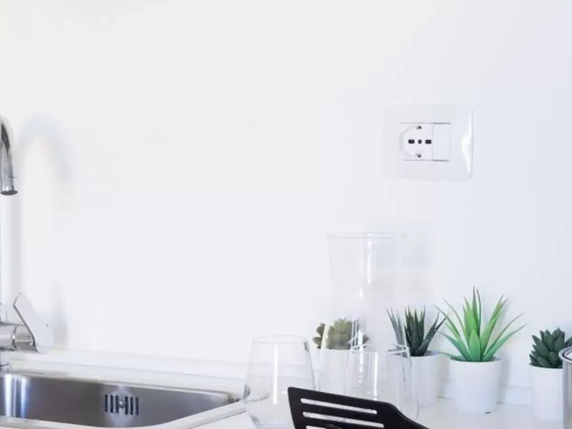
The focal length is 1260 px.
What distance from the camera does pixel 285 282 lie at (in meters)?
1.95

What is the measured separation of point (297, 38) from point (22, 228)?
0.62 m

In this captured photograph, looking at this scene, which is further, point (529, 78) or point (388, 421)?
point (529, 78)

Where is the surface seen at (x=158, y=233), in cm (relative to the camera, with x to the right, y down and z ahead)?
(-21, 3, 206)

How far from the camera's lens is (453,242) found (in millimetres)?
1785

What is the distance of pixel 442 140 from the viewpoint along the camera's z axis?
1782 mm

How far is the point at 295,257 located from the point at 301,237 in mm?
32

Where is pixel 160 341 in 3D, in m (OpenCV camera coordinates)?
(-0.20, 0.21, 2.07)

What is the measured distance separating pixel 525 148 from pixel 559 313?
9.1 inches

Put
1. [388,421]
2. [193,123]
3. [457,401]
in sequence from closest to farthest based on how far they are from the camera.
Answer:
[388,421]
[457,401]
[193,123]

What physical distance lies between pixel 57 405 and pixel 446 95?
0.80m

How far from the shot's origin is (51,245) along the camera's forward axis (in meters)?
2.18

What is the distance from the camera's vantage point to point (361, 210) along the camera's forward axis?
6.13 feet

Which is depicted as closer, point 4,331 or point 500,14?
point 500,14

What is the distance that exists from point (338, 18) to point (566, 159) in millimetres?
415

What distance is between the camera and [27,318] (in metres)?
2.07

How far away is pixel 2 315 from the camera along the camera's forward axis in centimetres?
212

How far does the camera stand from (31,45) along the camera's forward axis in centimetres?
218

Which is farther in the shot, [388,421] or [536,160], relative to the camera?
[536,160]

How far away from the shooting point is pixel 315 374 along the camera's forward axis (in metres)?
1.71

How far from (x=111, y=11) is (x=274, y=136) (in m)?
0.38

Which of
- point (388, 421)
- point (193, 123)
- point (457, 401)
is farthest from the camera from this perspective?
point (193, 123)

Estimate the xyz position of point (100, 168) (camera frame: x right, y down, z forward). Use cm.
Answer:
(-31, -8, 212)
